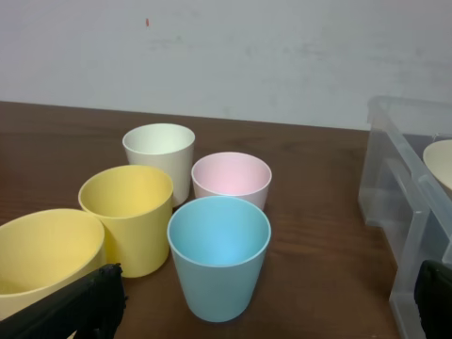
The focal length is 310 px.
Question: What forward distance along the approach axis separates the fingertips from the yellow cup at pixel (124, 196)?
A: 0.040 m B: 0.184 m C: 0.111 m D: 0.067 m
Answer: B

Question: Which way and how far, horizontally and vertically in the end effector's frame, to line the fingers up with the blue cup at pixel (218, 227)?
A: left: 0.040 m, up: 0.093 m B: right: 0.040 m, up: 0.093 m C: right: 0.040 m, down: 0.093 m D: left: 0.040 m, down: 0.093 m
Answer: D

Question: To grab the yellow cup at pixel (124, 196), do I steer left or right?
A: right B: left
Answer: B

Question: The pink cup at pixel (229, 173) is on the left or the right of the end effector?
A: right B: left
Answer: B

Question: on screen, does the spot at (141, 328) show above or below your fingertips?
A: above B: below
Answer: B

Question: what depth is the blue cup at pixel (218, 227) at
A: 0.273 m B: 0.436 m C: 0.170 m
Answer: A

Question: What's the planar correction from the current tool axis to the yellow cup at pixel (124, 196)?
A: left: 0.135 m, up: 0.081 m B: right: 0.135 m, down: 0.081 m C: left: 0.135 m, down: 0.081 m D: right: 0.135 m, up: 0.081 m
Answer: C

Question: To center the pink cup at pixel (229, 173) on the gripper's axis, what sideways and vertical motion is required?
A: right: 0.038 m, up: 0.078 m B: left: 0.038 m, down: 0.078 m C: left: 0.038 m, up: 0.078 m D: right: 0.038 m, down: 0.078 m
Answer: B

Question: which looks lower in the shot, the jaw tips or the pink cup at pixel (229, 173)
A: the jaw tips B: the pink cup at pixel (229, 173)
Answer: A

